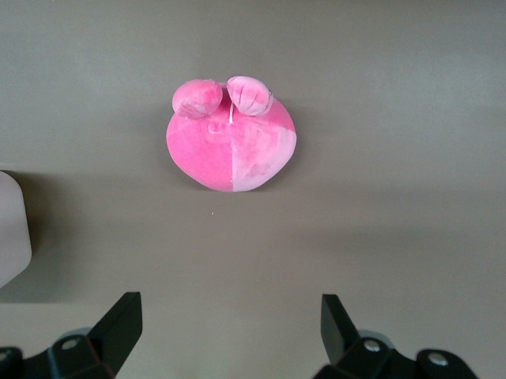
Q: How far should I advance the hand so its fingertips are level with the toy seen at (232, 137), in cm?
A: 22.4 cm
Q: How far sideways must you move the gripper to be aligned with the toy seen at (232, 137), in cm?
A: left: 1.5 cm
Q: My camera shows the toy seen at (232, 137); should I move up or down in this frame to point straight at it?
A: up
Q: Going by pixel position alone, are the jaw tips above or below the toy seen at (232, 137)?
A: below
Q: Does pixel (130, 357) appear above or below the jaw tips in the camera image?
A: below
